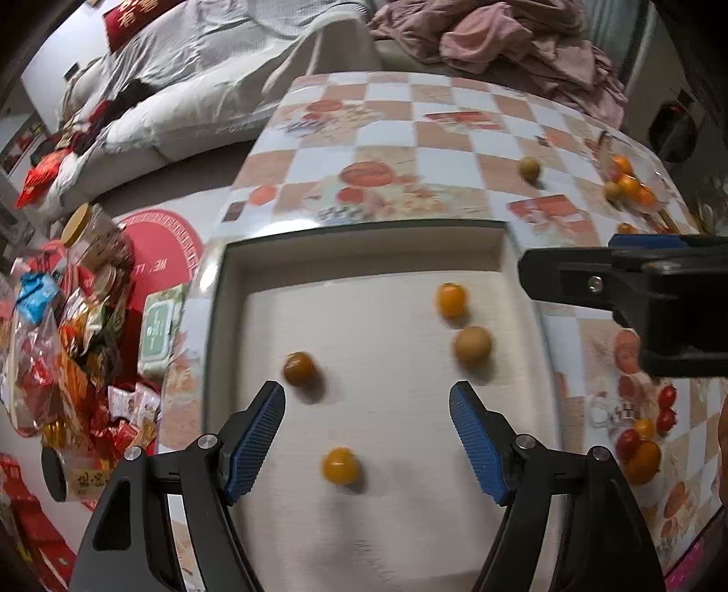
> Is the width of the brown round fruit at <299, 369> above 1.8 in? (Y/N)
N
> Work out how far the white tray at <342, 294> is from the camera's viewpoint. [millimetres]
around 195 mm
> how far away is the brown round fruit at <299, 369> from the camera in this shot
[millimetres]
around 157 mm
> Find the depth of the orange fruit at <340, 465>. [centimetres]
around 13.4 cm
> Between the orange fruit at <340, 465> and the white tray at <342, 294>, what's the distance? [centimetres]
around 11.2 cm
